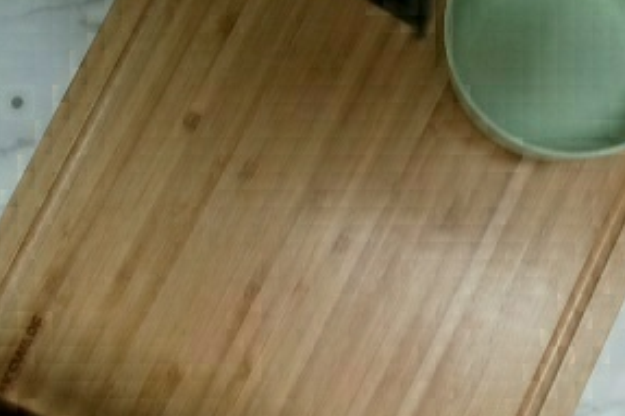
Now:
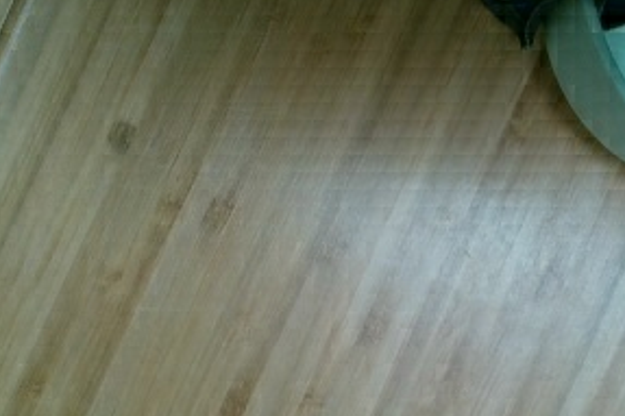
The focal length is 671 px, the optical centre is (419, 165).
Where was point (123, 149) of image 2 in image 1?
[192, 129]
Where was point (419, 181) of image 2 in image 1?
[371, 155]
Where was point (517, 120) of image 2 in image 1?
[433, 119]
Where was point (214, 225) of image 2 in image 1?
[245, 177]
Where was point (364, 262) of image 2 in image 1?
[337, 203]
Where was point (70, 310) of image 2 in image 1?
[153, 227]
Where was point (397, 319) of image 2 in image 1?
[356, 239]
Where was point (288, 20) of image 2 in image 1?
[296, 55]
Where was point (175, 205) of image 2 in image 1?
[222, 164]
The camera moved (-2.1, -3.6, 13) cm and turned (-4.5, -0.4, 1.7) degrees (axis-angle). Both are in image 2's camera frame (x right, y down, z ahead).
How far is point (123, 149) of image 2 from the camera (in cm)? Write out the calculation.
Match in image 1: (192, 129)
Lens distortion: small
With the camera's turn undone = (192, 129) rotated by (4.5, 0.4, -1.7) degrees = (194, 83)
Disparity in x = 194 - 123 = 71 px
Pixels from centre = 194 - 419 = -225 px
Depth = (focal length * move right - pixels from centre * move ahead) / disparity = (671 * (-2.1) - (-225) * 13) / 71 = (-1409.1 - (-2925)) / 71 = 1515.9 / 71 = 21.4 cm
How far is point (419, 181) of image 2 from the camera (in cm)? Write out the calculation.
Match in image 1: (371, 155)
Lens distortion: small
With the camera's turn undone = (371, 155) rotated by (4.5, 0.4, -1.7) degrees = (374, 104)
Disparity in y = 104 - 181 = -77 px
Pixels from centre = 104 - 165 = -61 px
Depth = (focal length * move down - pixels from centre * move ahead) / disparity = (671 * (-3.6) - (-61) * 13) / (-77) = (-2415.6 - (-793)) / (-77) = -1622.6 / (-77) = 21.1 cm
